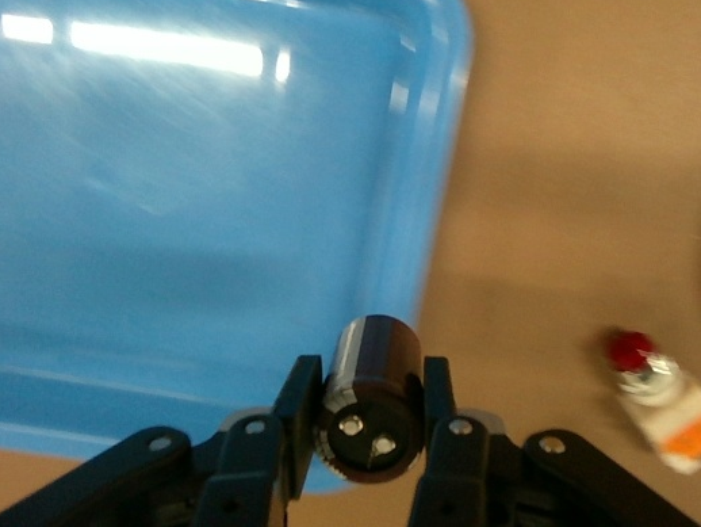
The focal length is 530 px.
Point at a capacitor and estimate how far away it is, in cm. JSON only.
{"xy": [374, 390], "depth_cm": 13.1}
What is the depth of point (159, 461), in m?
0.104
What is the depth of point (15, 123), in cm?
25.5
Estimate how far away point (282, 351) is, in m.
0.283
